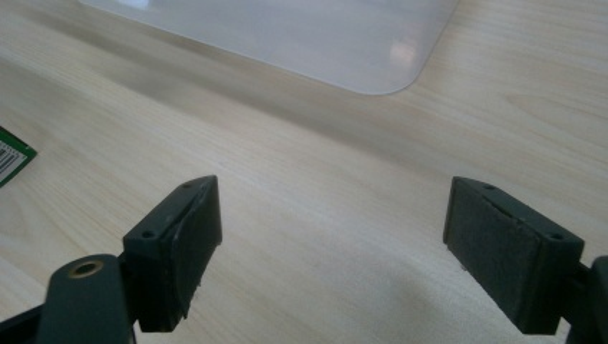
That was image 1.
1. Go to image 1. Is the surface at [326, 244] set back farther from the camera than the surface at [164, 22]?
no
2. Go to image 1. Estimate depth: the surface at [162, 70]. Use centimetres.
21.1
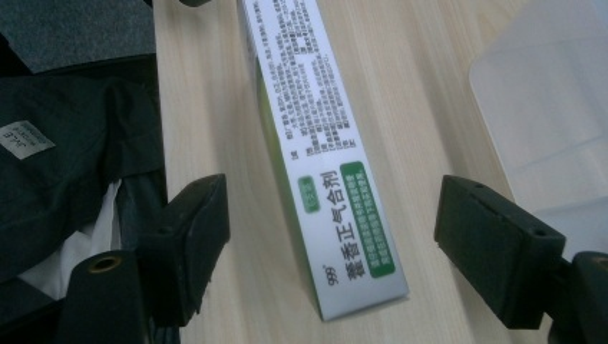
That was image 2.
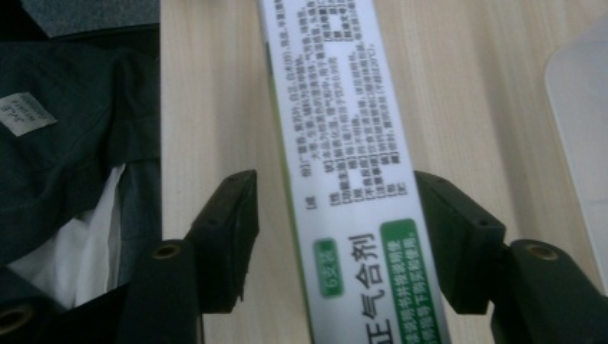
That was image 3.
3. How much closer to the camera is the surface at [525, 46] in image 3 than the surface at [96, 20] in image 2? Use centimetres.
69.0
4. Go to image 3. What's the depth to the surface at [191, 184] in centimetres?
15.9
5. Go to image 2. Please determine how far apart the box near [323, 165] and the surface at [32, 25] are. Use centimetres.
113.1
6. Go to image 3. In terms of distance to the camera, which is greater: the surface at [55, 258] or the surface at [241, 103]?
surface at [55, 258]
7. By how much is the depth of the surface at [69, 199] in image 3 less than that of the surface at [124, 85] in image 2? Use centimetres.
7.8
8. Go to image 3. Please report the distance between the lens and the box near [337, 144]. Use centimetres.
8.2
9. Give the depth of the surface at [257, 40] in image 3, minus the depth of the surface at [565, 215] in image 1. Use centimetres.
3.9
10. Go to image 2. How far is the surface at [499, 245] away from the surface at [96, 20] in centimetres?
110.7
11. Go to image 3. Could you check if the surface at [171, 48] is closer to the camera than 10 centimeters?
no
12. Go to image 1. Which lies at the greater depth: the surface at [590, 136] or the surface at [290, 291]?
surface at [590, 136]
